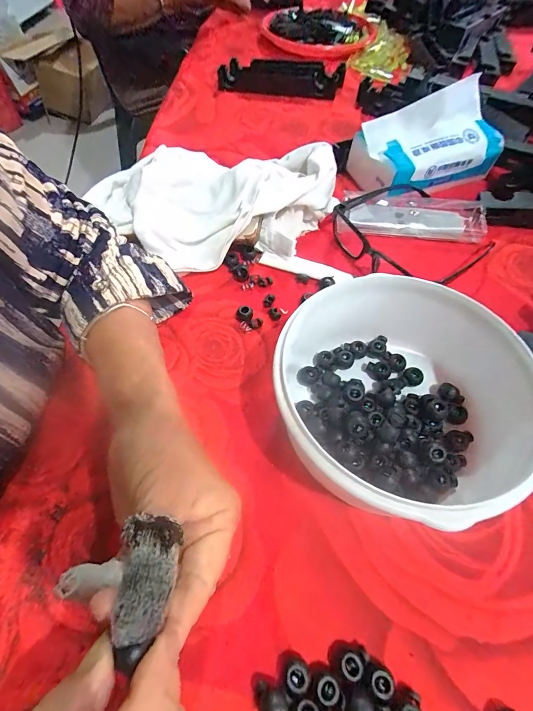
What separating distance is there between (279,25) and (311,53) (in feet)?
0.524

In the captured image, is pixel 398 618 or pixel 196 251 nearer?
pixel 398 618

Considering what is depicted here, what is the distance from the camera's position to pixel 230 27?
69.6cm

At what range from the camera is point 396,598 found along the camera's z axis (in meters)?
0.224

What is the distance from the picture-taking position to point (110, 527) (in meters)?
0.244

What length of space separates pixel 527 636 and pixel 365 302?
228mm

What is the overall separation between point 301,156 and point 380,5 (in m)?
0.682

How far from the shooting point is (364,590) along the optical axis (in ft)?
0.742

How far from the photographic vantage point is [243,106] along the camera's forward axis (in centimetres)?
57.8

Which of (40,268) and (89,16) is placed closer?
(40,268)

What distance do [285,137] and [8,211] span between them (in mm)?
454

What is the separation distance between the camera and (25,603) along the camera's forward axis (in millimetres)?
213

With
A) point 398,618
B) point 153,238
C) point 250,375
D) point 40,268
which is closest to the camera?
point 398,618

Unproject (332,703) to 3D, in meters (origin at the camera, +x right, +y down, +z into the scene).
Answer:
(0.034, 0.180, 0.191)

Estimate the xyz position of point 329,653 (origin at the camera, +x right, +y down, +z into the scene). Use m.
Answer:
(0.036, 0.170, 0.209)

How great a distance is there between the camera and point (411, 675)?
20.5cm

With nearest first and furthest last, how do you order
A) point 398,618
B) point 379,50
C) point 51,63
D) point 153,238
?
point 398,618 → point 153,238 → point 379,50 → point 51,63

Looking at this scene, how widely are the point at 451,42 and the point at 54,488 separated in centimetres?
93.0

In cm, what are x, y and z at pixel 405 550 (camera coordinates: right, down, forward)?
(9.0, 12.7, 23.8)

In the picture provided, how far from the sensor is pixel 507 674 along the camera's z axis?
8.10 inches

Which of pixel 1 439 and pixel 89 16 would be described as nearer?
pixel 1 439

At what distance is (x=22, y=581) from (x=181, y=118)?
585 mm

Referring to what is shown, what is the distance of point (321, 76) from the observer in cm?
61.6
